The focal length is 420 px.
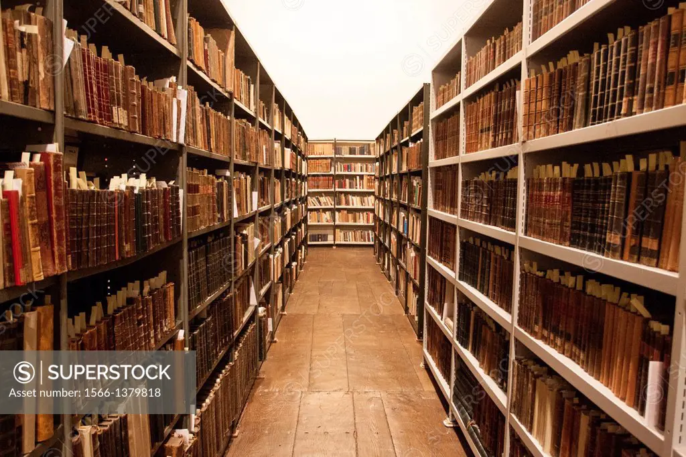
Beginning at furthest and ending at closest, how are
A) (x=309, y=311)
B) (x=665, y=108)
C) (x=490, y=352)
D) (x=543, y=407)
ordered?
(x=309, y=311) → (x=490, y=352) → (x=543, y=407) → (x=665, y=108)

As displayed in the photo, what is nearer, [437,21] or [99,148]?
[99,148]

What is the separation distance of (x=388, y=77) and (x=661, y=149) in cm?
759

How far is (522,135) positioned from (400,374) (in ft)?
7.17

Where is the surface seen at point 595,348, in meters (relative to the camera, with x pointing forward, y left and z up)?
(1.26, -0.75, -0.36)

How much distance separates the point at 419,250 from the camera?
3963mm

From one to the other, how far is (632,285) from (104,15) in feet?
6.41

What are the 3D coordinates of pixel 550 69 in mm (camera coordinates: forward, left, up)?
(1581, -777, 596)

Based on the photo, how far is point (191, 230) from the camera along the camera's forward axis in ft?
6.11

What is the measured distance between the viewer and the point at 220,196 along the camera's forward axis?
229 centimetres

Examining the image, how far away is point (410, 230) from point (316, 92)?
5.25 metres

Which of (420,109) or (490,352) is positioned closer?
(490,352)

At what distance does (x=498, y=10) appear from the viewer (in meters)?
2.09

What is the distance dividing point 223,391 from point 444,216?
1699mm

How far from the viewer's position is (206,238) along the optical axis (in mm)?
2359

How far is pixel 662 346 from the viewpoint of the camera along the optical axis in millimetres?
1002

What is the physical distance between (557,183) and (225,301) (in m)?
1.78

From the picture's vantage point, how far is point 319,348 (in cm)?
372

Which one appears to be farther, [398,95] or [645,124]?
[398,95]

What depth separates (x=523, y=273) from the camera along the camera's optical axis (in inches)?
66.7

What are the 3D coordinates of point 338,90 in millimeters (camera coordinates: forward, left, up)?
(8688, 90, 2835)

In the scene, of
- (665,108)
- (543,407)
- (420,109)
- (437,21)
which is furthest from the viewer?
(437,21)

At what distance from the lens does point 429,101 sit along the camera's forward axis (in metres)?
3.52
